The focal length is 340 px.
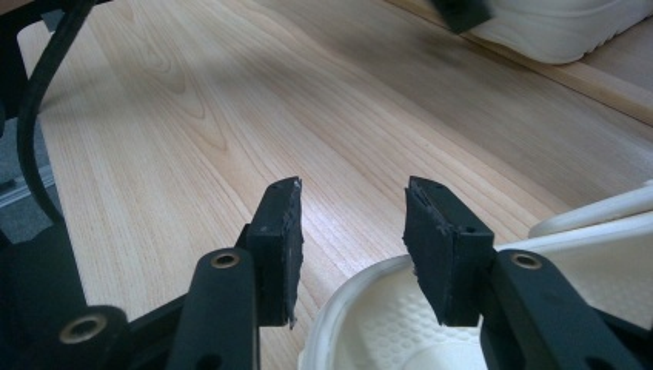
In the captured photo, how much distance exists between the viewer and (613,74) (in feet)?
0.800

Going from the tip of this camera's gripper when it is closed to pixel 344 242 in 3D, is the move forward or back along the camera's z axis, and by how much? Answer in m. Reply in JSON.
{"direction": "forward", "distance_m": 0.064}

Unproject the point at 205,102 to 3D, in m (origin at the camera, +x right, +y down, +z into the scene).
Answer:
(-0.091, -0.063, 0.253)

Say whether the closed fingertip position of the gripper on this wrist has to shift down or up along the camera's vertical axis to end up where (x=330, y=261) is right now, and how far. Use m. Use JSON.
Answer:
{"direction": "down", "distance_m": 0.030}

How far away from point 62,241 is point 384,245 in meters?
0.262

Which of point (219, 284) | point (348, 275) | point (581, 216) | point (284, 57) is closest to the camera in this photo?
point (219, 284)

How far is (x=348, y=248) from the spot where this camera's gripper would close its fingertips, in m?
0.066

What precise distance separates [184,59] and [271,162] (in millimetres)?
152

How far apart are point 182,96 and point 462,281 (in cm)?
24.9

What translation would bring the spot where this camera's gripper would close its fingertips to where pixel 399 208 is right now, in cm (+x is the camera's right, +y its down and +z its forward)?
(3.3, 0.5, 7.5)

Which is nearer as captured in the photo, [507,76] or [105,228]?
[105,228]

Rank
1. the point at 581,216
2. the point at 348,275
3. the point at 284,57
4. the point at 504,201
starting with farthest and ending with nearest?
1. the point at 284,57
2. the point at 504,201
3. the point at 348,275
4. the point at 581,216

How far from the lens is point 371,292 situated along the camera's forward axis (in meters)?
0.105

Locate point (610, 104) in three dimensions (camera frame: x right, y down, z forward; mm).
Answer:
(195, -56, 227)

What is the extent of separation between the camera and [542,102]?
0.774 ft

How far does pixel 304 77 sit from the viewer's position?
0.266m

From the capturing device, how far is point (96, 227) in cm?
19.0

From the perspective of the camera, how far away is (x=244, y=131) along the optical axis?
0.231 m

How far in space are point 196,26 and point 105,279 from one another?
0.254 metres

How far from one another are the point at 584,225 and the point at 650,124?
183 mm

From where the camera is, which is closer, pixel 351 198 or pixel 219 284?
pixel 219 284

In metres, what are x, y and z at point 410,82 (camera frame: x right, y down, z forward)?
(0.066, -0.080, 0.257)

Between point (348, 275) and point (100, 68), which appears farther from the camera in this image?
point (100, 68)

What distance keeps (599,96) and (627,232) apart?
0.183m

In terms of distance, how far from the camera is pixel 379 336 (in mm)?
131

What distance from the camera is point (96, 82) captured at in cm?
27.5

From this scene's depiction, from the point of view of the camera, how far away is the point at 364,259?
17.0cm
